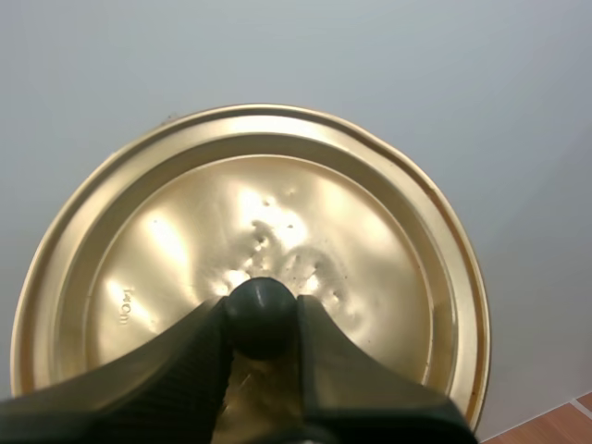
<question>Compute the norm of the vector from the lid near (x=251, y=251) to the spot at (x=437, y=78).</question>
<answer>0.307 meters</answer>
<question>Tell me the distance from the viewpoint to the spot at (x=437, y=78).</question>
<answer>0.363 meters</answer>
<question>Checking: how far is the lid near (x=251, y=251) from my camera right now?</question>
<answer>0.152 meters</answer>
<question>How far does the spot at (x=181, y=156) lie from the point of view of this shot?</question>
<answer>0.155 meters</answer>
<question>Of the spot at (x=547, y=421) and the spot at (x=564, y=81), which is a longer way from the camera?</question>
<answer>The spot at (x=547, y=421)</answer>
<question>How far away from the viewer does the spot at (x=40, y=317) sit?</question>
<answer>0.137 meters</answer>
